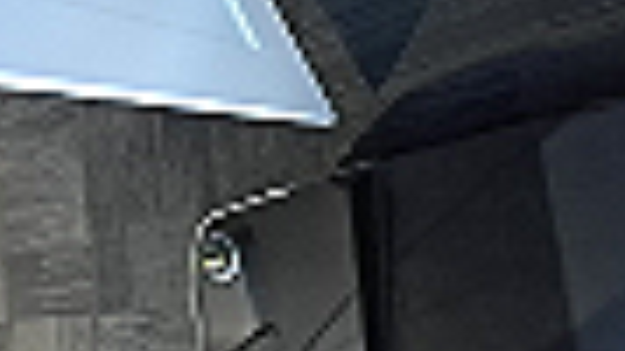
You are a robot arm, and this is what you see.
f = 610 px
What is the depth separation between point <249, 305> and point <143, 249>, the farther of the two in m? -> 0.520 m
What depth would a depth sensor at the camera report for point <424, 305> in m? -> 0.584 m
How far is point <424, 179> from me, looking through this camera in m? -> 0.616 m
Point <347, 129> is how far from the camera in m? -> 0.929 m
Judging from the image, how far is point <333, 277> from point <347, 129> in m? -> 0.359 m
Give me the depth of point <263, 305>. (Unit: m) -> 0.664 m
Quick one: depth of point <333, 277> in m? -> 0.615 m
